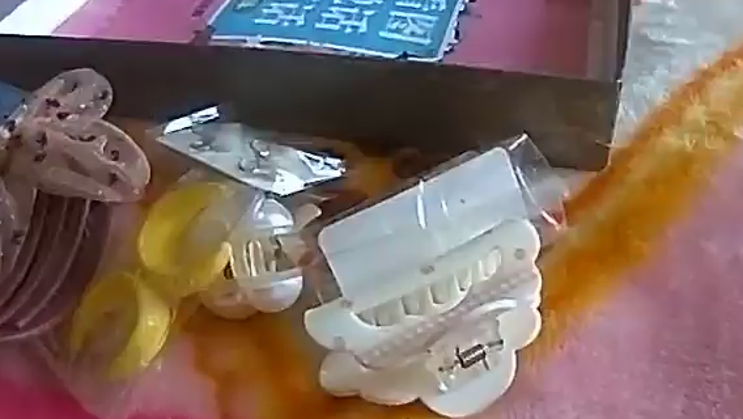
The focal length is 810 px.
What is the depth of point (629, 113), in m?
0.319
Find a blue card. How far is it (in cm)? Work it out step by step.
Pixel: (285, 9)
Opposite edges: (221, 5), (456, 22)
Size in the image = √((456 − 221)² + (22 − 5)²) = 236 px
True size ≈ 12.4 cm
Depth = focal length × true size / size in the image = 810 × 12.4 / 236 = 42.6 cm
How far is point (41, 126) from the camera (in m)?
0.272
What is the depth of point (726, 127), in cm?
30.2
